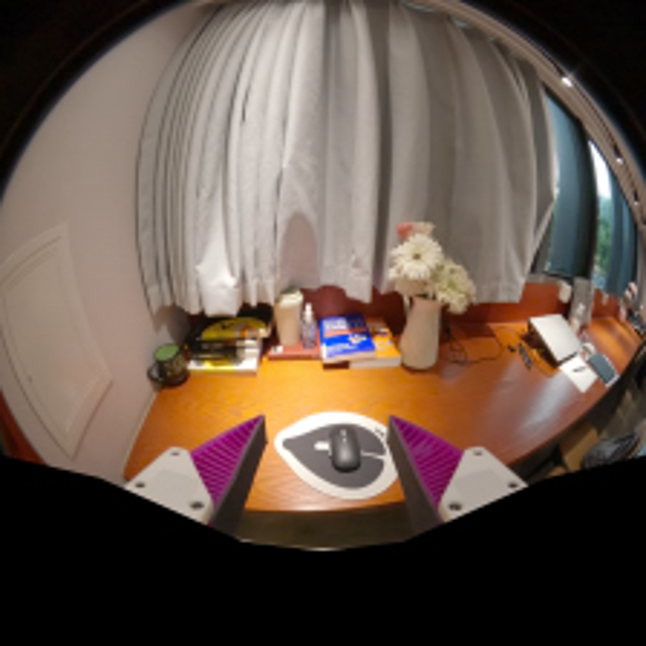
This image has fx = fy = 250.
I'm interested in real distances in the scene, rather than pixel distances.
distance from the spot at (428, 387) to the spot at (428, 289) is roughly 11 inches
The spot at (428, 387) sits 25 inches from the camera.
The camera depth at the spot at (258, 359) is 28 inches.
The camera is separated from the spot at (174, 439) by 18 inches.
